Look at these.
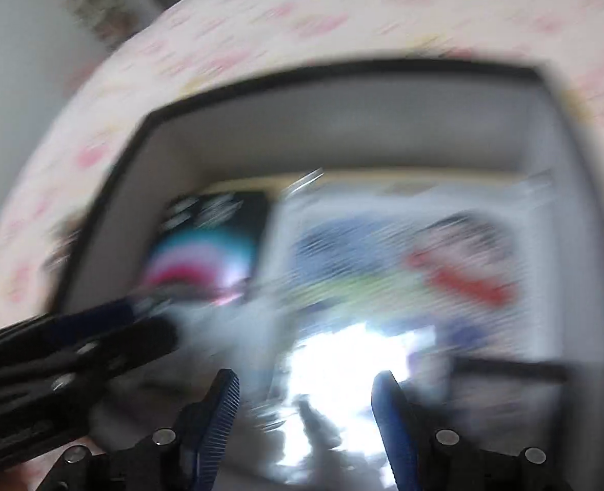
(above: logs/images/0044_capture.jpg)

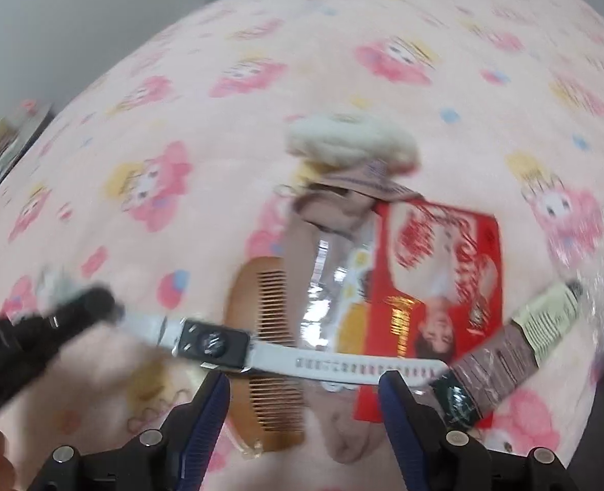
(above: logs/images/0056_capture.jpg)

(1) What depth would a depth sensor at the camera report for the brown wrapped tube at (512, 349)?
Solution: About 13.8 centimetres from the camera.
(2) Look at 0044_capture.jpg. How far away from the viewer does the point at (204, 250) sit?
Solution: Looks like 21.9 centimetres.
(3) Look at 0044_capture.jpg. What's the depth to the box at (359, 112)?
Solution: The depth is 20.5 centimetres.
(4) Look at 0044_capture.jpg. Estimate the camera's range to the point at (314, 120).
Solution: Roughly 22.1 centimetres from the viewpoint.
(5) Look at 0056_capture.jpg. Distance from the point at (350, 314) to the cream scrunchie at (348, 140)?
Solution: Estimated: 11.5 centimetres.
